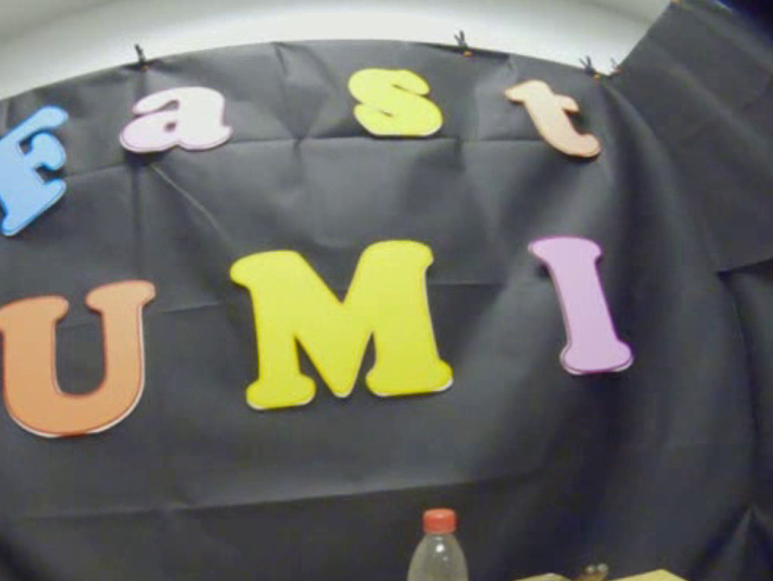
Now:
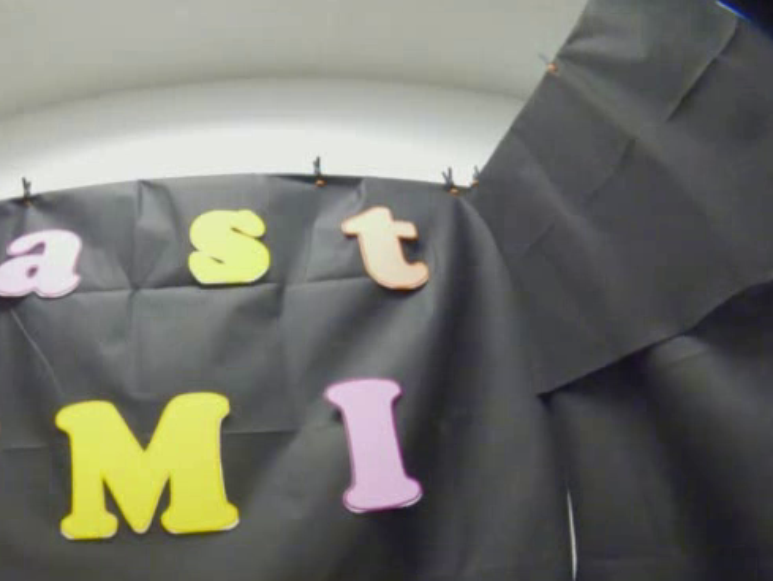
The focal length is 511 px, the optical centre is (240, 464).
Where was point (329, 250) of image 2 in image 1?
[497, 114]
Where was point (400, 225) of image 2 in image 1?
[561, 99]
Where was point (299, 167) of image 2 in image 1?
[441, 39]
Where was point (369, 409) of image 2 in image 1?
[574, 266]
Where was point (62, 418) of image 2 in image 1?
[238, 271]
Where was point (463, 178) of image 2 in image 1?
[604, 67]
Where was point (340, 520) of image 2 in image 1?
[557, 382]
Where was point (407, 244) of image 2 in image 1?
[572, 116]
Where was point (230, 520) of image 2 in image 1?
[443, 380]
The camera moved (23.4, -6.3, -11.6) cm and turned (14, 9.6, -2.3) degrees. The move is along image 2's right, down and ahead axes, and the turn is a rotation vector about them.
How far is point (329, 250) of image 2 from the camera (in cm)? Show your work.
In image 1: (497, 114)
Lens distortion: too large to triangulate
Depth ≈ 110.8 cm
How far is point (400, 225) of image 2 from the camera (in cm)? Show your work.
In image 1: (561, 99)
Lens distortion: too large to triangulate
Depth ≈ 111.6 cm
